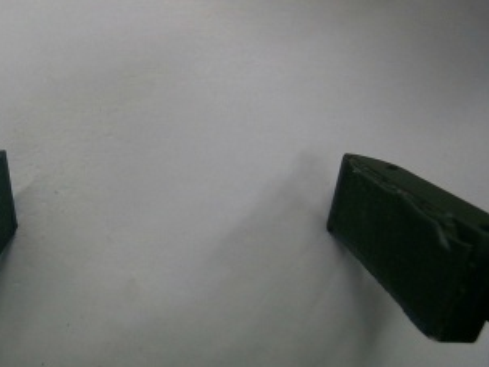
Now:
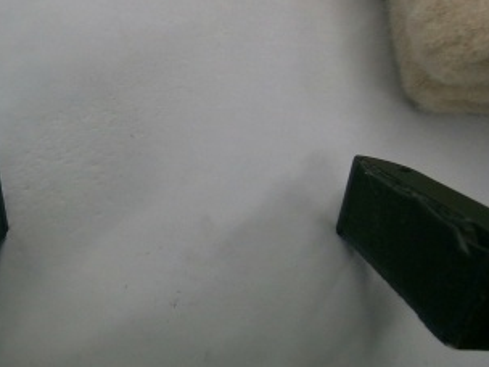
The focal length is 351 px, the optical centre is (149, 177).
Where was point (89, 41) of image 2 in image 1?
[17, 89]
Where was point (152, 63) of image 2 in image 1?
[82, 110]
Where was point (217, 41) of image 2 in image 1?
[152, 82]
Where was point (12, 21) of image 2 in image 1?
out of view
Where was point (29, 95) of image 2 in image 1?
out of view
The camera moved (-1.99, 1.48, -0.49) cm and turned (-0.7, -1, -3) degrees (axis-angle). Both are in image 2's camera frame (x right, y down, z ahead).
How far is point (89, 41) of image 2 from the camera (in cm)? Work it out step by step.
In image 1: (17, 89)
Lens distortion: small
Corrected for the turn = (17, 89) rotated by (0.7, 1, 3) degrees = (28, 78)
Disparity in x = 28 − 89 = -61 px
Pixels from centre = 28 − 149 = -121 px
Depth = (focal length × move right − pixels from centre × move ahead) / disparity = (351 × (-1.99) − (-121) × (-0.49)) / (-61) = (-698.49 − 59.29) / (-61) = -757.78 / (-61) = 12.4 cm
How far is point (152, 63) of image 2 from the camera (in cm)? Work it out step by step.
In image 1: (82, 110)
Lens distortion: small
Corrected for the turn = (82, 110) rotated by (0.7, 1, 3) degrees = (92, 103)
Disparity in x = 92 − 152 = -60 px
Pixels from centre = 92 − 149 = -57 px
Depth = (focal length × move right − pixels from centre × move ahead) / disparity = (351 × (-1.99) − (-57) × (-0.49)) / (-60) = (-698.49 − 27.93) / (-60) = -726.42 / (-60) = 12.1 cm
